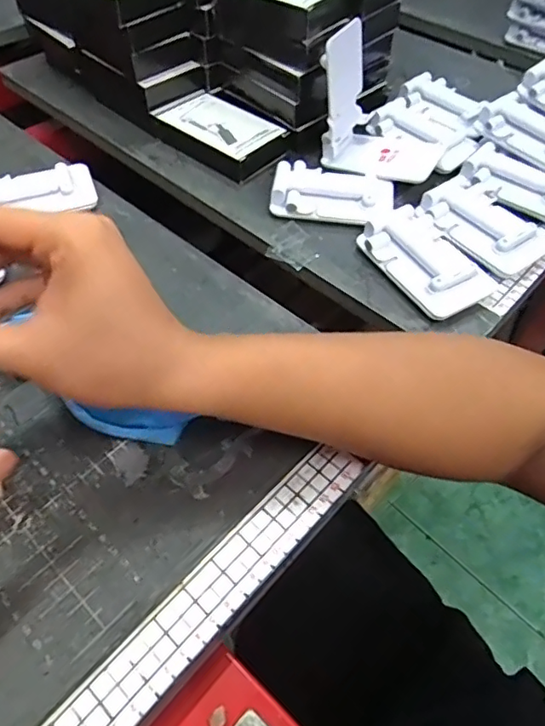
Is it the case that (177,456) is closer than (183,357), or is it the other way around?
(183,357)

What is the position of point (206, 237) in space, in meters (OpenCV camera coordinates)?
(-0.073, -0.140, 0.619)

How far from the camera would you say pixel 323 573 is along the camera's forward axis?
1.738 ft

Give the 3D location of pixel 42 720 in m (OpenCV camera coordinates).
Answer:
(-0.107, 0.167, 0.282)

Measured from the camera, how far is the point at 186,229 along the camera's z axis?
2.037 ft

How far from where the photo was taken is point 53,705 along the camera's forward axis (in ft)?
0.938

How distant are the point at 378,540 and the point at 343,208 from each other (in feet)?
1.082

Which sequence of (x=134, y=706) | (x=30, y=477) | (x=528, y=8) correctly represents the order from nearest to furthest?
(x=134, y=706)
(x=30, y=477)
(x=528, y=8)

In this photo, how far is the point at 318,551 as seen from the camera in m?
0.539

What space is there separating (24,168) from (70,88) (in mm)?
154

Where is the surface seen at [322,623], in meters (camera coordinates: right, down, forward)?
(0.044, 0.224, 0.505)

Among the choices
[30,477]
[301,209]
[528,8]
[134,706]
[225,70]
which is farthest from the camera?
[528,8]

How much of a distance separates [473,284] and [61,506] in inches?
12.87

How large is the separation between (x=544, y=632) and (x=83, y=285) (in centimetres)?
111.6

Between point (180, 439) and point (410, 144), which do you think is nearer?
point (180, 439)

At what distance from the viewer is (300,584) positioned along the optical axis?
0.521 m

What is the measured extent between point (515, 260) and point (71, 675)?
409mm

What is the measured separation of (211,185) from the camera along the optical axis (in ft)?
1.732

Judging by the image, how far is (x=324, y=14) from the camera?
0.480 metres

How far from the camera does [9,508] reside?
0.344m

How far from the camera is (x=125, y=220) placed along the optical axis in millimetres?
500

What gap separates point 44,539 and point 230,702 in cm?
13.3

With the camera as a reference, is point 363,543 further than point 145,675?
Yes
